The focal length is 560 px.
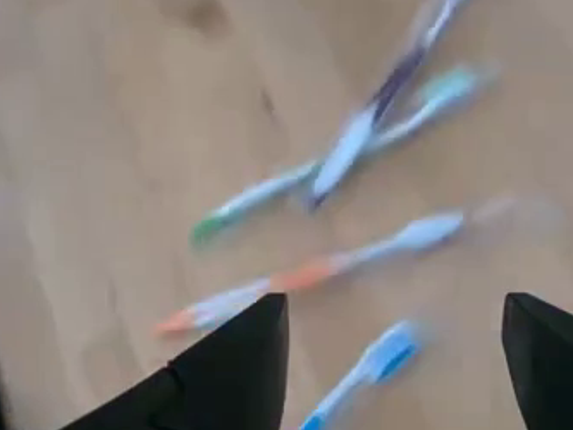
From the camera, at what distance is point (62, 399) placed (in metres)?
0.344

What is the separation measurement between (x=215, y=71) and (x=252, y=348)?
31.9 centimetres

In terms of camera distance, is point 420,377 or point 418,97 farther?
point 418,97

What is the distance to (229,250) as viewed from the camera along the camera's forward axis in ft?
1.092

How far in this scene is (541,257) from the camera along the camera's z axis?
0.269 m

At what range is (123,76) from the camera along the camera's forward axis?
1.320ft

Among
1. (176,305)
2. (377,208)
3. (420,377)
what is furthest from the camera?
(176,305)

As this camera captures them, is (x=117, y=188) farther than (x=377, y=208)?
Yes

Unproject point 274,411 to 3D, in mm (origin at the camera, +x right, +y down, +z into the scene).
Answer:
(-2, 32, 92)

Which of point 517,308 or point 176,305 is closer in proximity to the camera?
point 517,308

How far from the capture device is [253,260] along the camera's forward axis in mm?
325

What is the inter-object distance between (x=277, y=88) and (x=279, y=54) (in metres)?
0.025

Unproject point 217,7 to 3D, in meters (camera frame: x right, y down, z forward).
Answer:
(-0.046, -0.142, 0.391)

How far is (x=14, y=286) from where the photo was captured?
382mm

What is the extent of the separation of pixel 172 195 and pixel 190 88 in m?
0.074

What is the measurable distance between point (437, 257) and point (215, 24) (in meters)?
0.220

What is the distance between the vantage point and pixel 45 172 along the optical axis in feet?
1.317

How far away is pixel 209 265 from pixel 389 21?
0.184 m

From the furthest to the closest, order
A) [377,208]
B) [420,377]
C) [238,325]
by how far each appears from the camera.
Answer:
1. [377,208]
2. [420,377]
3. [238,325]

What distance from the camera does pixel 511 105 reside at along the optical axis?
297mm

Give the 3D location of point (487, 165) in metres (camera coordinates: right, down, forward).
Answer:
(0.109, -0.027, 0.292)

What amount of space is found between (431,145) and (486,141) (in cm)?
3.0

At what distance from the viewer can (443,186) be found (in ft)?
0.977
